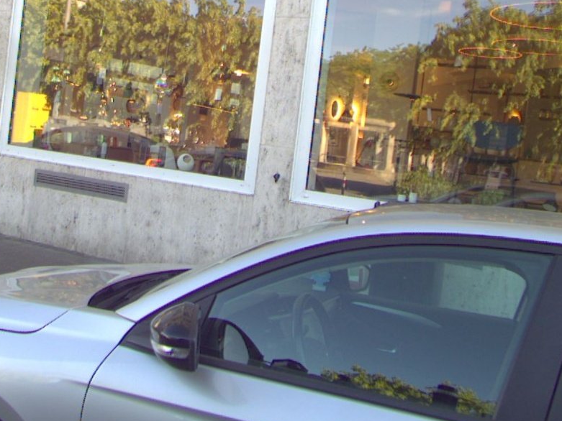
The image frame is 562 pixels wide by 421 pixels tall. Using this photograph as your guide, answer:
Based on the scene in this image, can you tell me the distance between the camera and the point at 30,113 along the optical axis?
8.15 meters

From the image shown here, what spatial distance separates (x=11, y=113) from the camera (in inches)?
306

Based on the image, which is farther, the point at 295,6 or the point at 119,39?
the point at 119,39

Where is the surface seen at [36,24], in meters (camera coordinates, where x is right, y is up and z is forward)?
(-2.90, 2.13, 8.00)

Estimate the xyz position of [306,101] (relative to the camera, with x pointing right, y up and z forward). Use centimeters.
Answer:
(22, 96, 651)

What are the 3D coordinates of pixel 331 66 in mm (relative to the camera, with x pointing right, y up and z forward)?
(461, 1319, 6800)

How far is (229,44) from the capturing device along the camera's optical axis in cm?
1272

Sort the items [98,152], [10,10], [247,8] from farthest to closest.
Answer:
[247,8]
[98,152]
[10,10]

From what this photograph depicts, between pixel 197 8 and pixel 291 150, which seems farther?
pixel 197 8

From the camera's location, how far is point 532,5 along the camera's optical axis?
6704 mm

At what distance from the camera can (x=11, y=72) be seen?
25.4 ft

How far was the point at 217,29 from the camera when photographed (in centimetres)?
1230

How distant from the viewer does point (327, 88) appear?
6546 mm

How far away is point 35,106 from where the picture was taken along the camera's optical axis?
8175 millimetres

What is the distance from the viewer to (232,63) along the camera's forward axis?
13.0 metres

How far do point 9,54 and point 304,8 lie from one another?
3.56 metres

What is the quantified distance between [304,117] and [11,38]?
3.67 m

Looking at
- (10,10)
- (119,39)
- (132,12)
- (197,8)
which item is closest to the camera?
(10,10)

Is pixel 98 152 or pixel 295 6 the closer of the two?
pixel 295 6

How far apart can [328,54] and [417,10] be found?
5.31m

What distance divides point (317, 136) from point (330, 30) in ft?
3.16

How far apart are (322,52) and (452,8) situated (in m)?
4.06

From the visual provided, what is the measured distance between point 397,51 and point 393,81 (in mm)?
471
